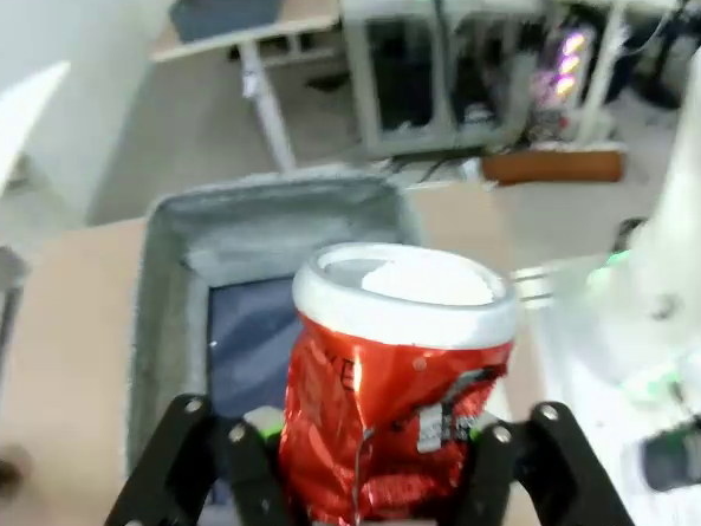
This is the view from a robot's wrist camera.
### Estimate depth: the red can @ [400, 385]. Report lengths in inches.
3.7 inches

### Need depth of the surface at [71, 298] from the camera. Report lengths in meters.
0.427 meters

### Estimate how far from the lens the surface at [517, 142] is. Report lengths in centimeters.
201.7 centimeters

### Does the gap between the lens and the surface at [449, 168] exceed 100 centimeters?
Yep

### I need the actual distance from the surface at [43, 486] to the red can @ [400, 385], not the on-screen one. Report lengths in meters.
0.418 meters

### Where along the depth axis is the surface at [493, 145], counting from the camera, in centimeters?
203.3 centimeters

